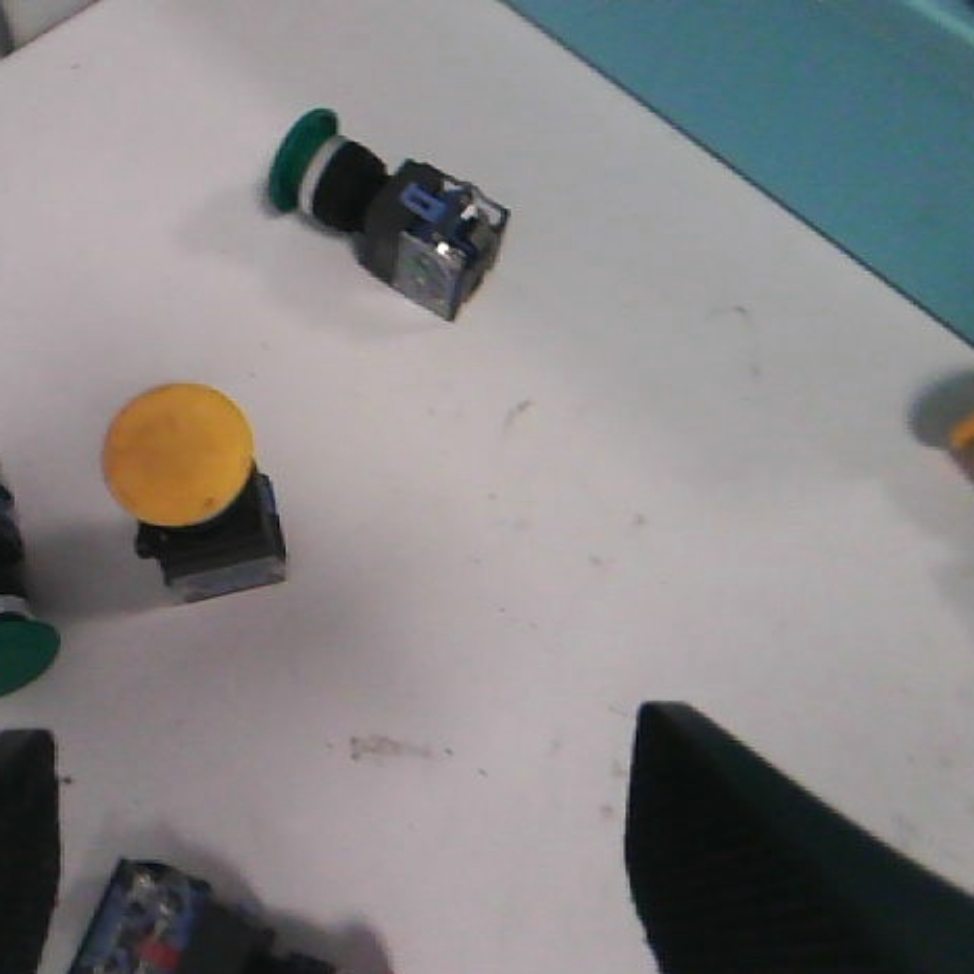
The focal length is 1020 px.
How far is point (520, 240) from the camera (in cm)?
37.2
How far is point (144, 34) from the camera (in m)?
0.418
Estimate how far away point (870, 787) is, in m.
0.292
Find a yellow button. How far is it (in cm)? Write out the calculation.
Location: (178, 449)
Edge pixels: (103, 455), (253, 455)
Apparent size = 253 − 103 = 150 px
True size ≈ 3.5 cm
Distance = focal length × true size / apparent size = 1020 × 3.5 / 150 = 23.8 cm
